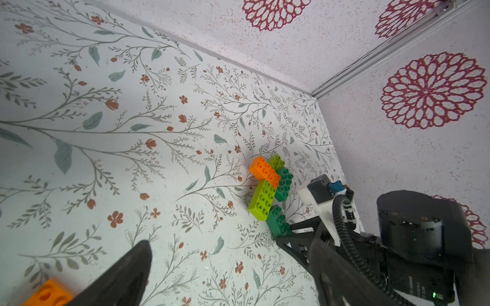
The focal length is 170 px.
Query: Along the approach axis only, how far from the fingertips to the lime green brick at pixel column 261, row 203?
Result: The lime green brick at pixel column 261, row 203 is 176 mm ahead.
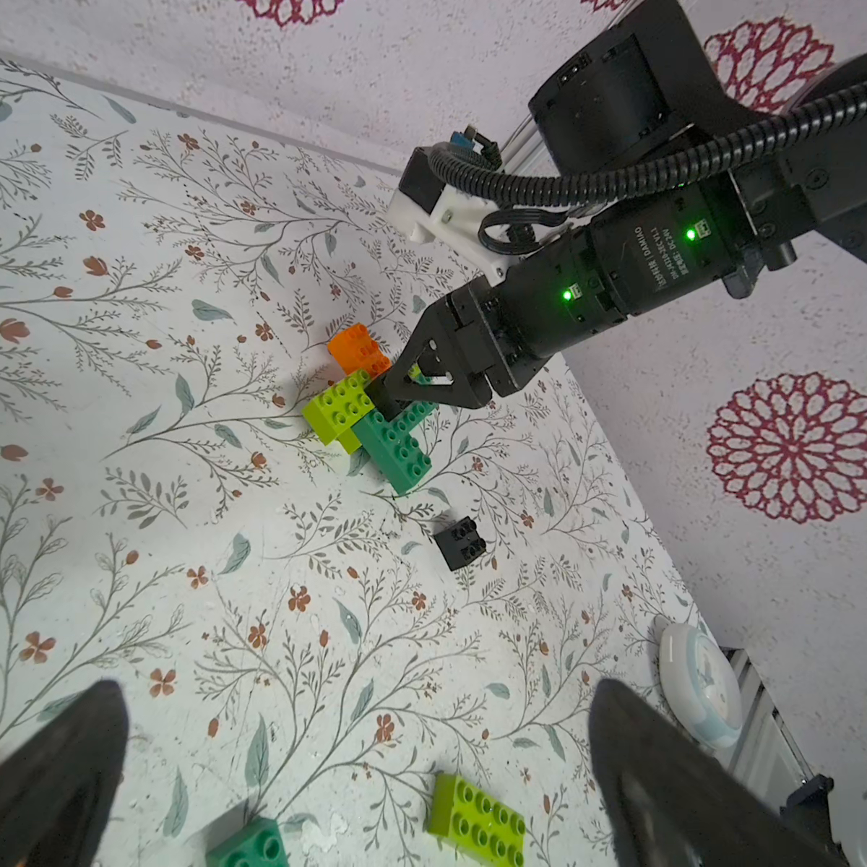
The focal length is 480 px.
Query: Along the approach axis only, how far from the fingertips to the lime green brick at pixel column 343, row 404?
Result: The lime green brick at pixel column 343, row 404 is 278 mm ahead.
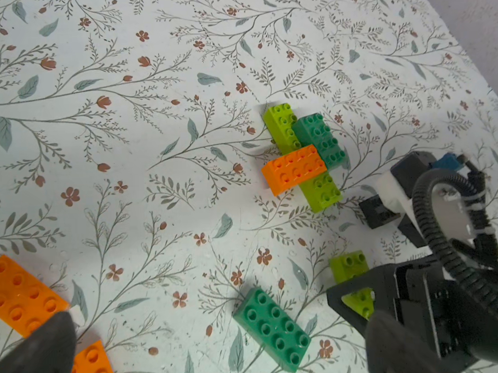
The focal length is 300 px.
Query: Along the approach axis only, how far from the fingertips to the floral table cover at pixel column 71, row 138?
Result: The floral table cover at pixel column 71, row 138 is 225 mm ahead.
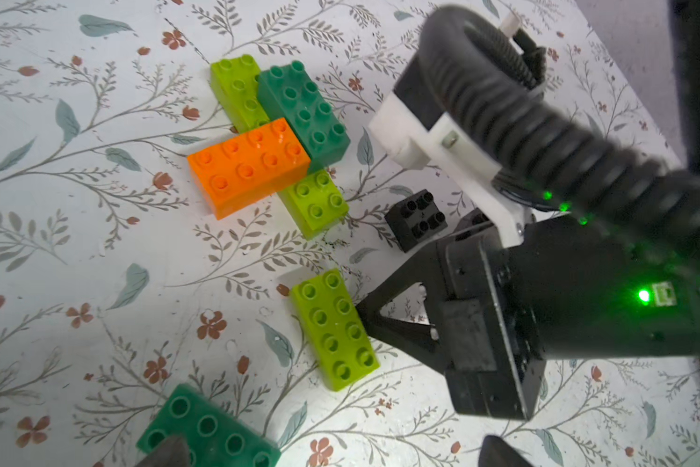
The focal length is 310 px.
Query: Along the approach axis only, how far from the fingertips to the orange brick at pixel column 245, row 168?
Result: The orange brick at pixel column 245, row 168 is 121 mm ahead.
